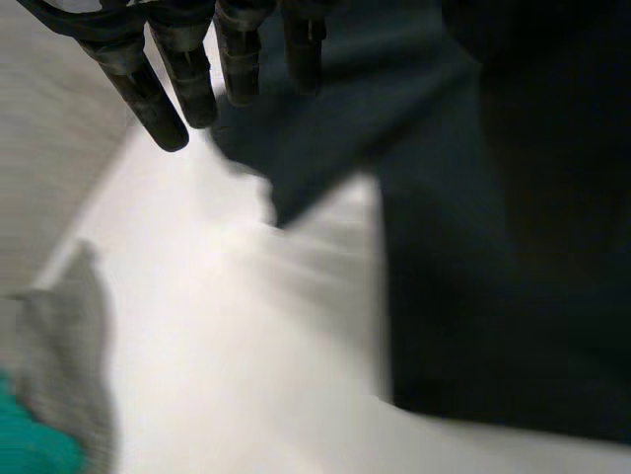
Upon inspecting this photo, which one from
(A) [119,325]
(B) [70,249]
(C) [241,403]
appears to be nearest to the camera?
(C) [241,403]

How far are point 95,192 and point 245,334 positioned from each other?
18.81 inches

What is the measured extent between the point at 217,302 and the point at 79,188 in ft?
1.486

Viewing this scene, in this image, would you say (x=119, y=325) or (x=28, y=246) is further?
(x=28, y=246)

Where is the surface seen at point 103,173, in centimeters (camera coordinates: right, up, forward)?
(-36.1, 11.3, 65.1)

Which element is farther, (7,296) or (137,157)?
(137,157)

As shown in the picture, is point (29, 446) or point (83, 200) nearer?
point (29, 446)

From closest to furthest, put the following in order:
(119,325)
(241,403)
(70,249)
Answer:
(241,403), (119,325), (70,249)

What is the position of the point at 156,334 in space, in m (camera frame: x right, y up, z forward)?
(-0.150, -0.088, 0.360)

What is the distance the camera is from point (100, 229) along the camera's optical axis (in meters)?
0.538

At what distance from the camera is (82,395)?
345 millimetres

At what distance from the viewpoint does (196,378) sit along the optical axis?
0.308 meters

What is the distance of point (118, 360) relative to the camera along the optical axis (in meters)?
0.364

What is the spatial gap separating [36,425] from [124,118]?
1.684 ft

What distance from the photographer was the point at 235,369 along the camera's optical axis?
291 millimetres

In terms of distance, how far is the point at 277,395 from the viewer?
0.260m

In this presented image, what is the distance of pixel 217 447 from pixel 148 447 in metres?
0.073

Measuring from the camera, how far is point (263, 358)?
0.920 ft

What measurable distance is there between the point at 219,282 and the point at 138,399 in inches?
4.70

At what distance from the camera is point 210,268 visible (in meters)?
0.364

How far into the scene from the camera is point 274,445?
0.244 metres

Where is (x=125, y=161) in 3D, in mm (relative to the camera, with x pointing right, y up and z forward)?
(-304, 125, 613)

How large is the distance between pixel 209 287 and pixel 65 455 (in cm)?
16.8
